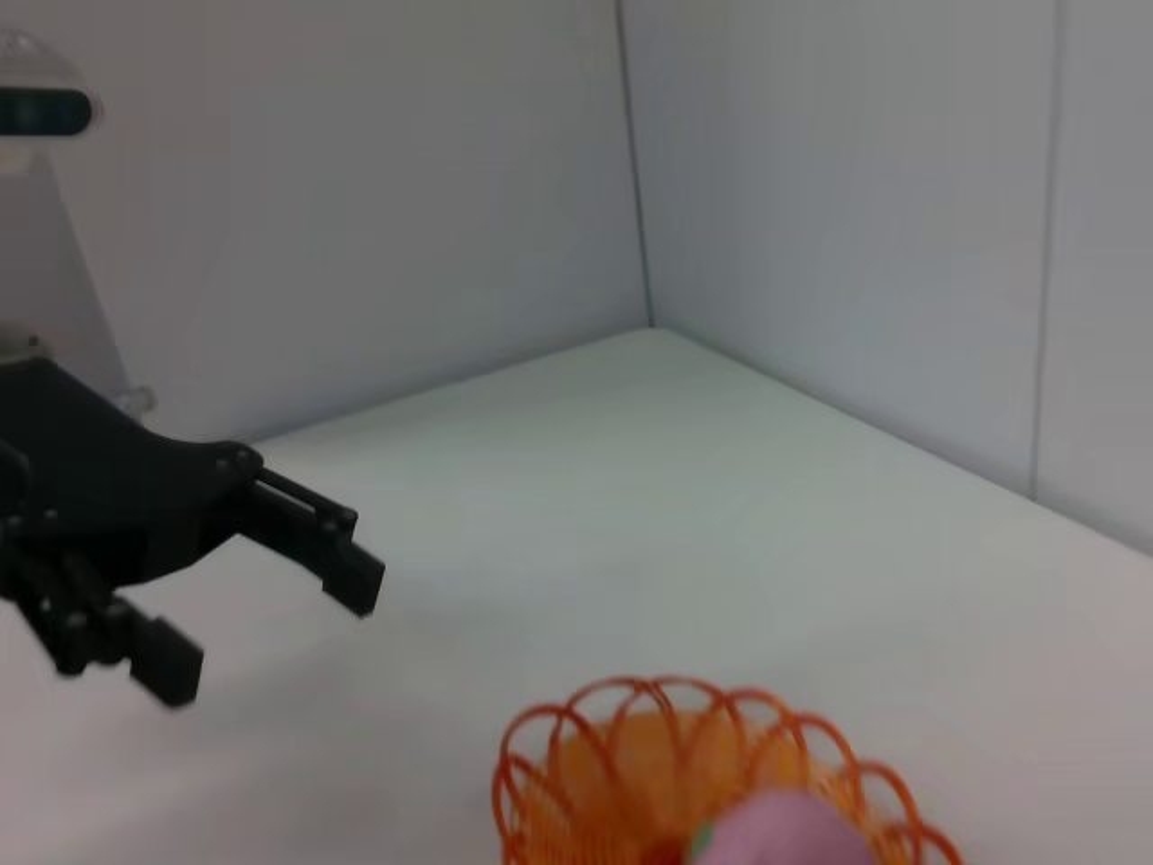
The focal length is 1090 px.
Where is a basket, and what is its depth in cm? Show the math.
Pixel: (595, 759)
Endpoints: (494, 771), (894, 771)
Span in pixels = 894 - 494 = 400 px
True span ~ 14.3 cm
Distance from the camera = focal length * true span / span in pixels = 1090 * 14.3 / 400 = 39.0 cm
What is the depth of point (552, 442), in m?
0.711
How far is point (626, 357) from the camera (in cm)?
83.5
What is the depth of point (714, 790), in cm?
39.0
